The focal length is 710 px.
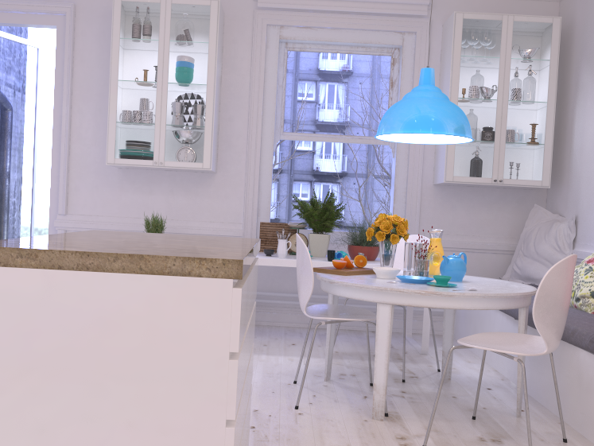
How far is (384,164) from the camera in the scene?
9.21 m

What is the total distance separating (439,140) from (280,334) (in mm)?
2004

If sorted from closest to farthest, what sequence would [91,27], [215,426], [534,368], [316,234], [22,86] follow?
[215,426], [534,368], [316,234], [91,27], [22,86]

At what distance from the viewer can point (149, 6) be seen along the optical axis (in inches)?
213

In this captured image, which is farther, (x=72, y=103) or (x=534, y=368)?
(x=72, y=103)

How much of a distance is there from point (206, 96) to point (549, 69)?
8.65 ft

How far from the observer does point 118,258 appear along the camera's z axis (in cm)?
158

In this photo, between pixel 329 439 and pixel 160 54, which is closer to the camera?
pixel 329 439

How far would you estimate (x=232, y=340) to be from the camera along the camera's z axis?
1.59 meters

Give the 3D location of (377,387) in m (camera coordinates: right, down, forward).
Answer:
(0.38, 0.77, 3.29)

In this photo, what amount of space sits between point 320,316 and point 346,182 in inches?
225

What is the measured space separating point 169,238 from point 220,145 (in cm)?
350

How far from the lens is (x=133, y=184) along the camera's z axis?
5831 mm

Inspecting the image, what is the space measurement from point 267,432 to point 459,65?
11.5 ft

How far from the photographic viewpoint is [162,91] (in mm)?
5428

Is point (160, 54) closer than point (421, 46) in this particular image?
Yes

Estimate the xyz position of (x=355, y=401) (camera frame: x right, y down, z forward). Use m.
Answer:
(0.30, 0.91, 3.59)

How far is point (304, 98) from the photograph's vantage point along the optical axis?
5989 millimetres

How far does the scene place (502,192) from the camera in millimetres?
5887

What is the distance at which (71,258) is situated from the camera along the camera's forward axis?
158 centimetres

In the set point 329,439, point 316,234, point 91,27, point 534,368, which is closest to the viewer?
point 329,439

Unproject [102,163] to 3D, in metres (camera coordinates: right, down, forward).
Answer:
(-1.61, -0.49, 5.82)

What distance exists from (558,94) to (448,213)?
1291 mm
